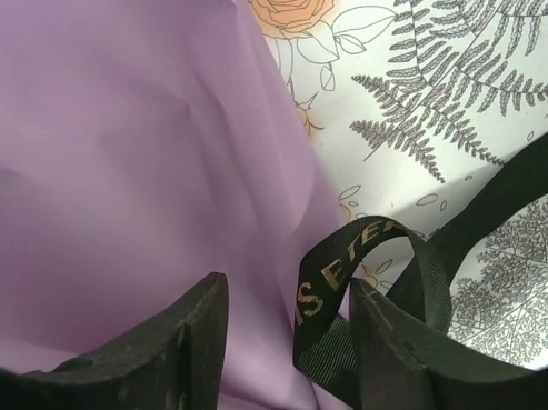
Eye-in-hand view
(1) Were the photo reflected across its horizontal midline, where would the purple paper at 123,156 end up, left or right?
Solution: left
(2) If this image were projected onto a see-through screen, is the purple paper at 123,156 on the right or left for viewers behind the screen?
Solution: right
